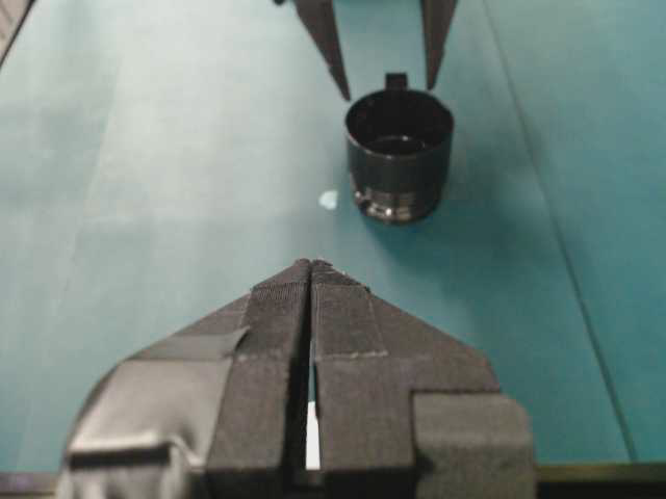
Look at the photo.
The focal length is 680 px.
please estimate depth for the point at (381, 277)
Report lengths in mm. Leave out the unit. 433
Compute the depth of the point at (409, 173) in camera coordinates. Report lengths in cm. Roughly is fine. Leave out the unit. 41
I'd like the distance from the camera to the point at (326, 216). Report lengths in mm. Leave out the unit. 467
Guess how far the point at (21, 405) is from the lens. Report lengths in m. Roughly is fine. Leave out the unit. 0.39
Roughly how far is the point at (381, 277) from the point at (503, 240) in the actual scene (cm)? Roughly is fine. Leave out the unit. 9
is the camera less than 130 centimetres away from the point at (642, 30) Yes.
